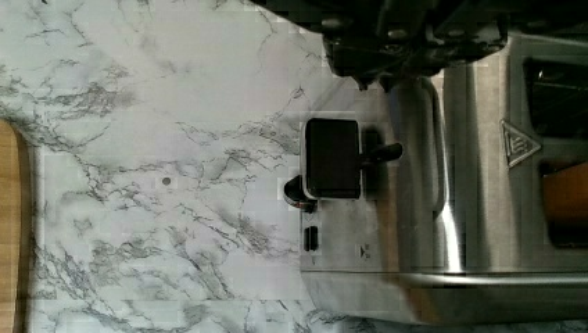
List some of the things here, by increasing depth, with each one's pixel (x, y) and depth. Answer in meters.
stainless steel toaster: [455, 229]; 0.178 m
wooden cutting board: [15, 197]; 0.285 m

